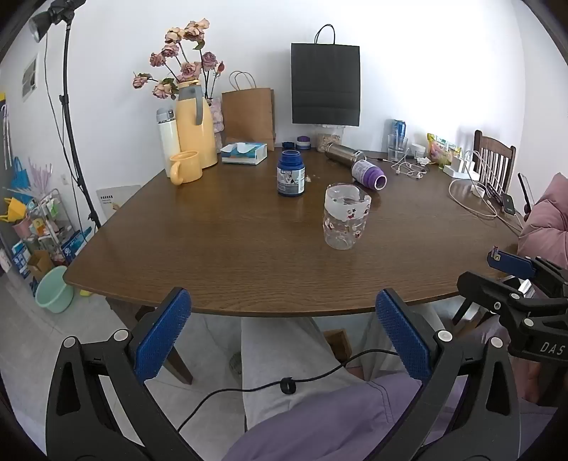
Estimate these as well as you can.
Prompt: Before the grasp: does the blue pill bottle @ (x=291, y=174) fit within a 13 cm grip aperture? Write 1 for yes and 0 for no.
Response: 1

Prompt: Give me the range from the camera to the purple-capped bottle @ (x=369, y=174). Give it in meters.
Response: 0.506 m

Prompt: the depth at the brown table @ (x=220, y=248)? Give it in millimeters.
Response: 353 mm

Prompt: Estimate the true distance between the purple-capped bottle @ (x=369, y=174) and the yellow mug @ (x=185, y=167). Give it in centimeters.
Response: 49.8 cm

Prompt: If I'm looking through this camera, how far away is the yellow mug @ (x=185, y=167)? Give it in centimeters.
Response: 56.4 cm

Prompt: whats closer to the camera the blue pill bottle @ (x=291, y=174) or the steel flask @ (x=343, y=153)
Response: The blue pill bottle

